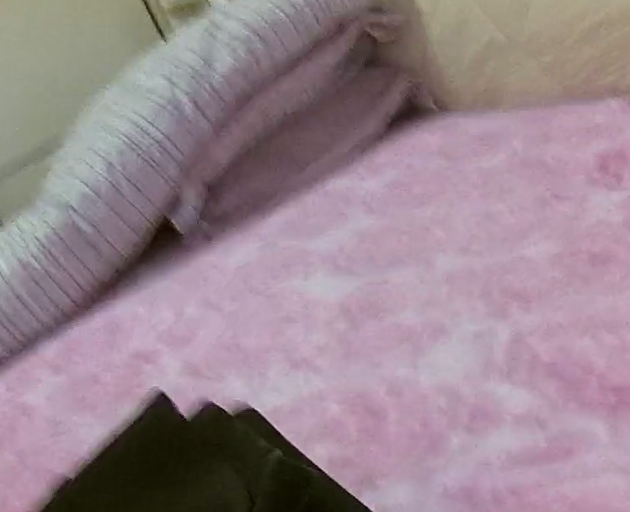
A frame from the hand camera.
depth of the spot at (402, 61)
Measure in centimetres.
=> 94.0 centimetres.
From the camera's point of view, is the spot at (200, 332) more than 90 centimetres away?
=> Nope.
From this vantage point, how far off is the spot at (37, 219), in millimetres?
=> 732 millimetres.
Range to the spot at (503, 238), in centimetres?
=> 43.4 centimetres.
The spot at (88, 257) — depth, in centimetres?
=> 71.6 centimetres.
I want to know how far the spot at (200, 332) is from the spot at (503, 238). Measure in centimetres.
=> 24.3 centimetres.
